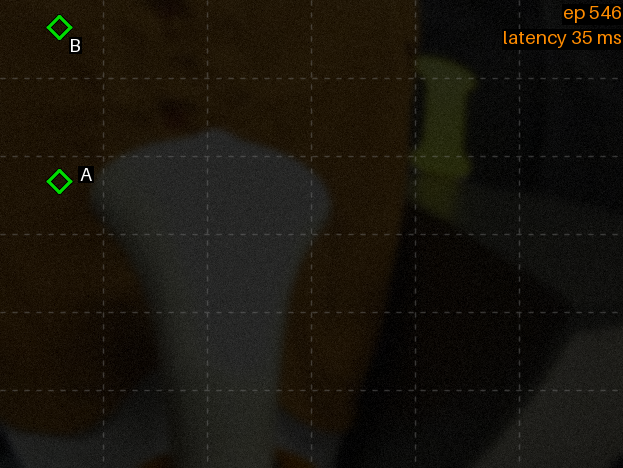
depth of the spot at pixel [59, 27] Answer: around 19 cm
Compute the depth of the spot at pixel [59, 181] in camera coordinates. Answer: around 21 cm
